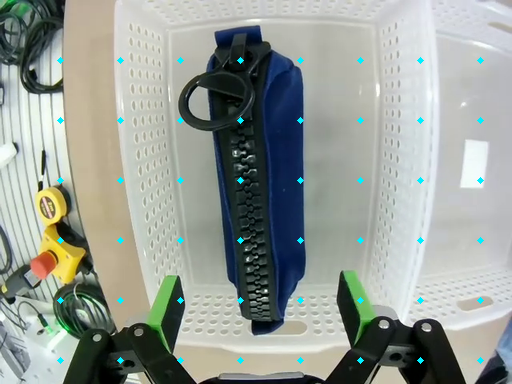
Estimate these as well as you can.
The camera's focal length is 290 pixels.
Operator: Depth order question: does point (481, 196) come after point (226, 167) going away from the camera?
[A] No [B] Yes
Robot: [B] Yes
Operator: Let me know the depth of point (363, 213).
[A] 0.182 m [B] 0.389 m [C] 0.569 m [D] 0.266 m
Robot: [D] 0.266 m
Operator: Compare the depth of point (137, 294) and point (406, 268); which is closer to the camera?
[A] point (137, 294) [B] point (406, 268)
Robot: [B] point (406, 268)
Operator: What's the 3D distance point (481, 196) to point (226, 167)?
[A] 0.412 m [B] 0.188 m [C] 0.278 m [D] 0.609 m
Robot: [C] 0.278 m
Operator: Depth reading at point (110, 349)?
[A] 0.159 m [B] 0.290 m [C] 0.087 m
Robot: [C] 0.087 m
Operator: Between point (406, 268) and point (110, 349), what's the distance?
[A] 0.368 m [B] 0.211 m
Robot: [B] 0.211 m
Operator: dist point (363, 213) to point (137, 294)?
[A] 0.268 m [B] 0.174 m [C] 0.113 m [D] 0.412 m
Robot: [A] 0.268 m
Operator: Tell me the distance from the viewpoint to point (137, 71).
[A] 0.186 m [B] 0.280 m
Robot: [A] 0.186 m
